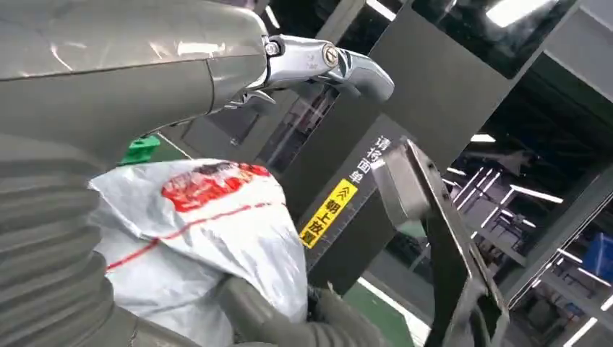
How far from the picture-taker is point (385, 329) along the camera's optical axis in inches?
24.20

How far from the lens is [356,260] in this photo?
13.79 inches

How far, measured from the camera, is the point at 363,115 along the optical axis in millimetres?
334

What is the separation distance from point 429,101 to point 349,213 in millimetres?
148

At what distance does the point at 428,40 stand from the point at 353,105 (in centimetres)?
10.4

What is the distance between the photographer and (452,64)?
0.32 meters

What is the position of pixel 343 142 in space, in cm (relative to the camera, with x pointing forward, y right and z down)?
(33.8, 3.4, -3.7)

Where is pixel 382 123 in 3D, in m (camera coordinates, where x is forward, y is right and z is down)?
(0.333, 0.076, -0.057)

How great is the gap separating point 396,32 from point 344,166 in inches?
6.02

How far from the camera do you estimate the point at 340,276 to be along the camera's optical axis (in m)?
0.35

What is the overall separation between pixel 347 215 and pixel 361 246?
0.04 metres

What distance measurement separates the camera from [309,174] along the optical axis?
346mm

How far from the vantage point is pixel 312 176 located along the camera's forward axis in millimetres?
346

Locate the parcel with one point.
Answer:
(210, 231)

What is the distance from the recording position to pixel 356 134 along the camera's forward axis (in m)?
0.34
